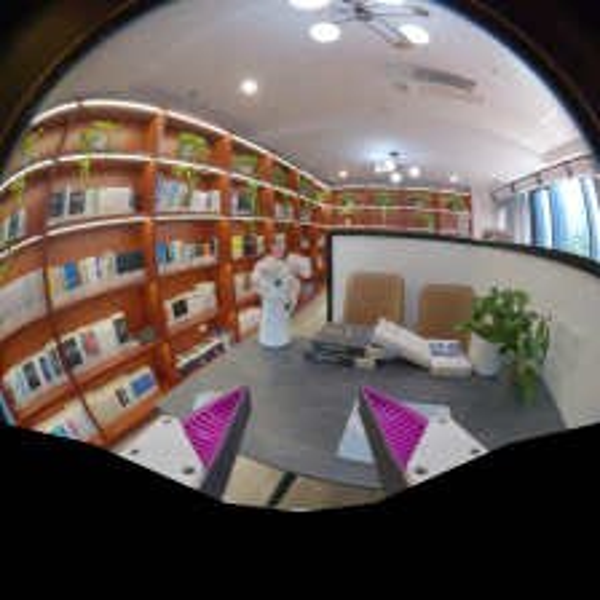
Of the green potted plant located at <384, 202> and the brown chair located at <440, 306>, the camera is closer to the brown chair.
